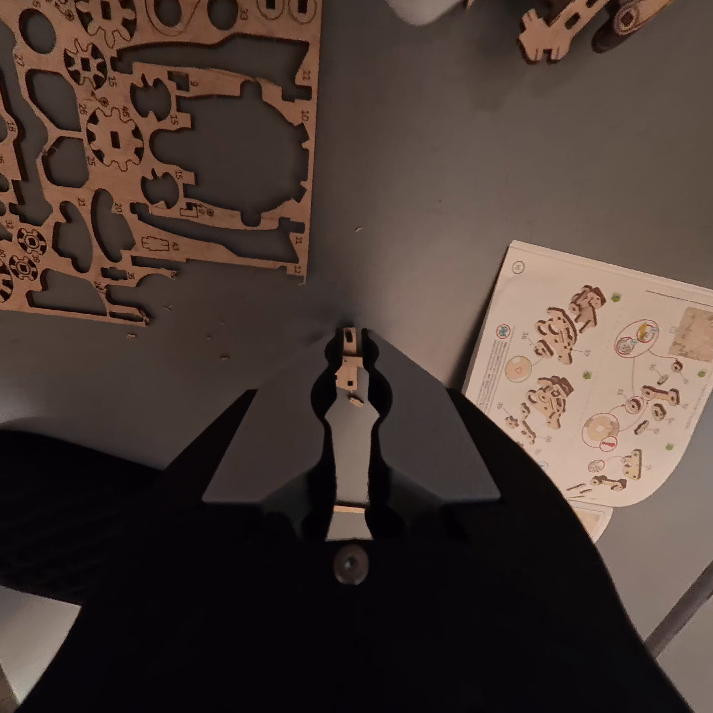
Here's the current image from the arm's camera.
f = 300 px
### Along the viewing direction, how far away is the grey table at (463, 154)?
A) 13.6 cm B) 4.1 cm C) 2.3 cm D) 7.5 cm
A) 13.6 cm

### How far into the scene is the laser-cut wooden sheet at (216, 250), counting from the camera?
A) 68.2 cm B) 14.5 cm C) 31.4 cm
B) 14.5 cm

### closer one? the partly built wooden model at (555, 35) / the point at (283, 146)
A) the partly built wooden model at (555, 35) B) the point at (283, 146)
A) the partly built wooden model at (555, 35)

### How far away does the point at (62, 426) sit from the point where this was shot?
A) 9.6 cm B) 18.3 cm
B) 18.3 cm

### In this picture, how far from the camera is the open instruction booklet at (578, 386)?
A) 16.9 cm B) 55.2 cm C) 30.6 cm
A) 16.9 cm

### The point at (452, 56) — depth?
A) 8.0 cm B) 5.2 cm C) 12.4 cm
C) 12.4 cm

